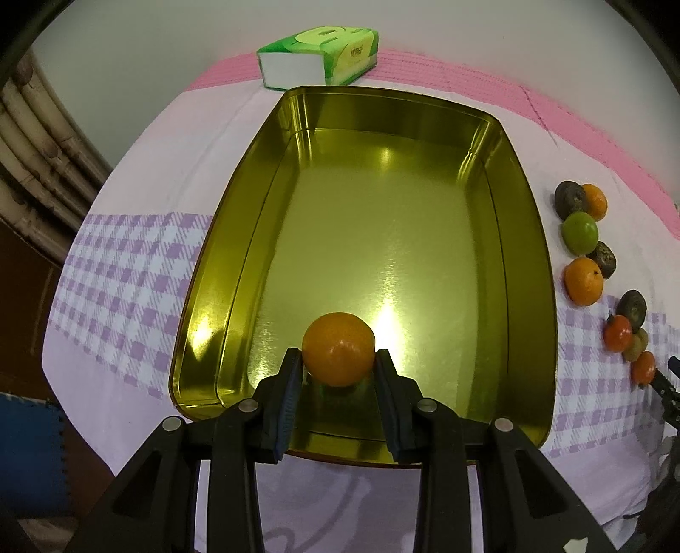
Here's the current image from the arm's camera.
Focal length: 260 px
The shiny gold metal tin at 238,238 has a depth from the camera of 144 millimeters.
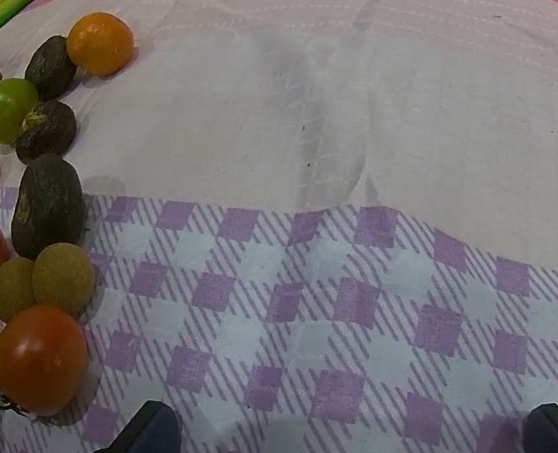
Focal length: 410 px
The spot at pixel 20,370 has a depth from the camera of 99 millimeters.
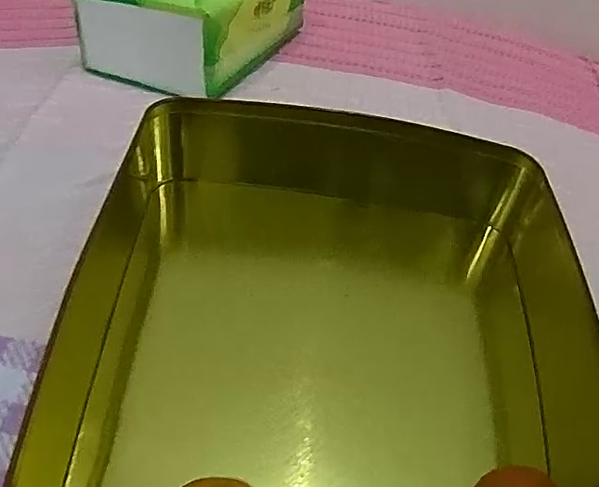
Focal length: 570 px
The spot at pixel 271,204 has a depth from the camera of 269 millimeters.
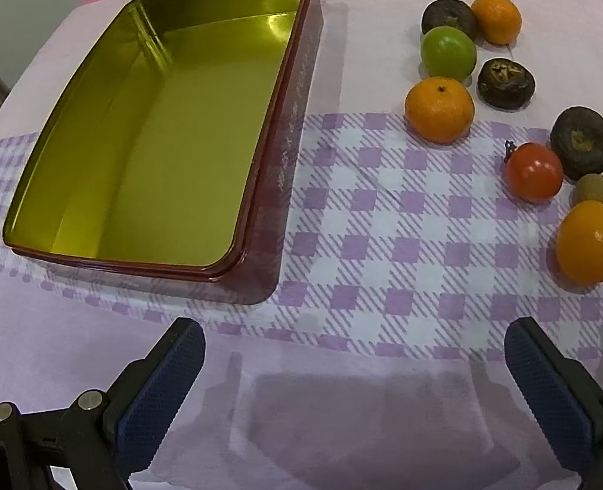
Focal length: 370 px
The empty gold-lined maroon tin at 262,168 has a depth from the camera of 151 millimeters.
